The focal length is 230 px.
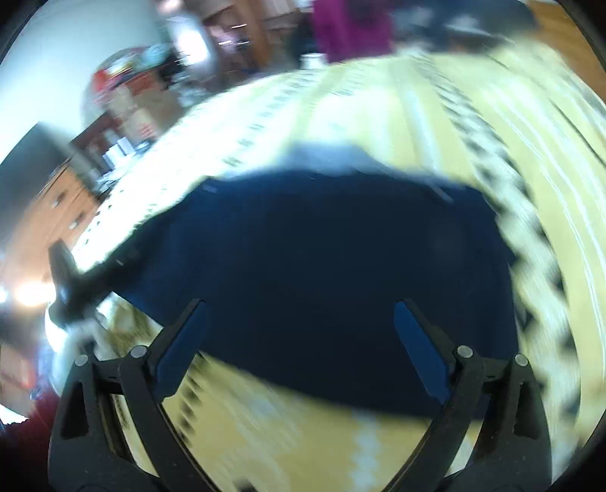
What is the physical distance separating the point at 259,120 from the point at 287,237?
438mm

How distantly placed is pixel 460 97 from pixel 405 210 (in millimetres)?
461

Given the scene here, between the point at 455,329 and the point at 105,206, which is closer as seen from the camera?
the point at 455,329

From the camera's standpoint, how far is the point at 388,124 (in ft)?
1.24

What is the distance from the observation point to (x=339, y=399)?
154 mm

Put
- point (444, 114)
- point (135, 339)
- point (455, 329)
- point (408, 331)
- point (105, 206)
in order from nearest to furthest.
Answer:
1. point (408, 331)
2. point (455, 329)
3. point (135, 339)
4. point (444, 114)
5. point (105, 206)

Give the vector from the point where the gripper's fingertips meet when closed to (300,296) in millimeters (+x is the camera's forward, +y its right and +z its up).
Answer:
(93, -2, -11)

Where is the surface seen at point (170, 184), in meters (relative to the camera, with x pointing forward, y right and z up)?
(0.474, -0.307, 0.147)

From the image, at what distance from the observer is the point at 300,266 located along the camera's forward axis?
243 millimetres

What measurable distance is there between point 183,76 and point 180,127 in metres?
1.42

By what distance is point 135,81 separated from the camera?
1054 mm

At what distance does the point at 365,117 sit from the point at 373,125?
4.6 centimetres

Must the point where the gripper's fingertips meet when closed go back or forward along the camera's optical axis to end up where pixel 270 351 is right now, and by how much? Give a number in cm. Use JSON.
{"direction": "forward", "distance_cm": 6.6}

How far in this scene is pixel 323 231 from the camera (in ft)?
0.86

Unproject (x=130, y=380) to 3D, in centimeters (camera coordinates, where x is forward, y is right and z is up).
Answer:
(5.0, -5.5, -4.3)

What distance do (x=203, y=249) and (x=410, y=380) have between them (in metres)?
0.28

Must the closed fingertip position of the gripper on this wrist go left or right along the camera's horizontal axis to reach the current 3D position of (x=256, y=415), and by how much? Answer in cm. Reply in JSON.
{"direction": "left", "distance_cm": 3.9}

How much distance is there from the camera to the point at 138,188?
54.7cm

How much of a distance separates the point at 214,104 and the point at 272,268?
1.01 metres

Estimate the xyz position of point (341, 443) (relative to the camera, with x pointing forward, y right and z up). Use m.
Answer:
(0.133, 0.031, -0.154)

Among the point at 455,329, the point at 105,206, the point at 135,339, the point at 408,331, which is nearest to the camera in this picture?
the point at 408,331

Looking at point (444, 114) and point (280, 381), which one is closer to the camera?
point (280, 381)

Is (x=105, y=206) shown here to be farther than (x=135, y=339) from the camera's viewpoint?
Yes

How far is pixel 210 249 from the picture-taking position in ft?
0.95

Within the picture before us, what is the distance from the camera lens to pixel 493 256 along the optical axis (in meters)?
0.18

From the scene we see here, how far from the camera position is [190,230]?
320 millimetres

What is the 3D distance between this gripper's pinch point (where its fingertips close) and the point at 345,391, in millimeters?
90
